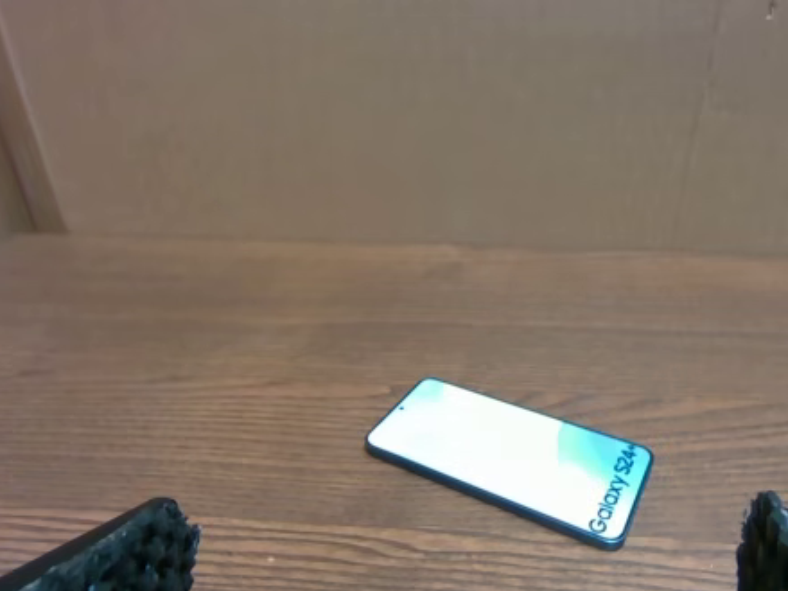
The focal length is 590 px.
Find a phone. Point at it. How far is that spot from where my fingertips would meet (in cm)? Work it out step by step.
Where the fingertips would meet: pixel (468, 530), depth ≈ 9.5 cm
Phone: pixel (521, 458), depth ≈ 33.7 cm
Forward = object depth - fingertip depth = 33.7 - 9.5 = 24.2 cm
Right of the fingertips ≈ 2.8 cm
Down from the fingertips ≈ 4.4 cm
Total distance = √(forward² + right² + down²) = √(24.2² + 2.8² + 4.4²) = 24.8 cm
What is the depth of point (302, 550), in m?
0.293
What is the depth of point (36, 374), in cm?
42.8
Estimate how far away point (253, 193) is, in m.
0.619
